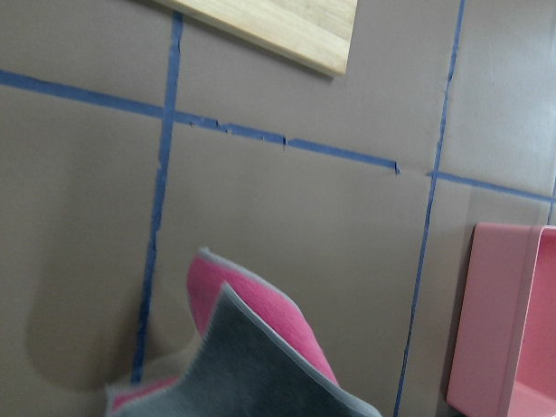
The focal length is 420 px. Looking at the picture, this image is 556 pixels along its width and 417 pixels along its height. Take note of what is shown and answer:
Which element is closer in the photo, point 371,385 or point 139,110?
point 139,110

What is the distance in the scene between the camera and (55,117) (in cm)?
31.6

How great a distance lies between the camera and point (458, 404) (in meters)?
0.661

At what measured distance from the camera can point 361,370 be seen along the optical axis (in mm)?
554

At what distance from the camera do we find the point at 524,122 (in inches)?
28.55

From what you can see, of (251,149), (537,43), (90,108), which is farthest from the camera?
(537,43)

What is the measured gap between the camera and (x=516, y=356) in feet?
1.947

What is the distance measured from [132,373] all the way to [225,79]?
27.9cm

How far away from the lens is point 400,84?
0.530m

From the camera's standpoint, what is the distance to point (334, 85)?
1.537 ft

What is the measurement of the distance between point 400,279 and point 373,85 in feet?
0.857

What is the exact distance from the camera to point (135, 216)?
359mm

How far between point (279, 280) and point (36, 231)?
23.9 centimetres

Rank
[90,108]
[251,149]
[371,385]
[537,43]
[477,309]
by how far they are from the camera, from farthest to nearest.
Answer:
1. [537,43]
2. [477,309]
3. [371,385]
4. [251,149]
5. [90,108]

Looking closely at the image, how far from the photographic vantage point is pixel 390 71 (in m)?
0.517

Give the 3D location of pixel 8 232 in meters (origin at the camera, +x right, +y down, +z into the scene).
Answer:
(-0.197, 0.017, 0.307)

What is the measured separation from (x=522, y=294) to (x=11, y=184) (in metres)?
0.631

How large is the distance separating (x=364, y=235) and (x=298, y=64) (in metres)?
0.221

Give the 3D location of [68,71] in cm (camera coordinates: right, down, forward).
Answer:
(-15.8, -10.3, 31.7)

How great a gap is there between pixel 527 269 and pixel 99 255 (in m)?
0.561

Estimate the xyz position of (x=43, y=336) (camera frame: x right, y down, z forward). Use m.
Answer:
(-0.184, 0.101, 0.329)

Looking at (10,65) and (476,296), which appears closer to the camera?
(10,65)

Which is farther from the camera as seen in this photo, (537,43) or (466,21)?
(537,43)
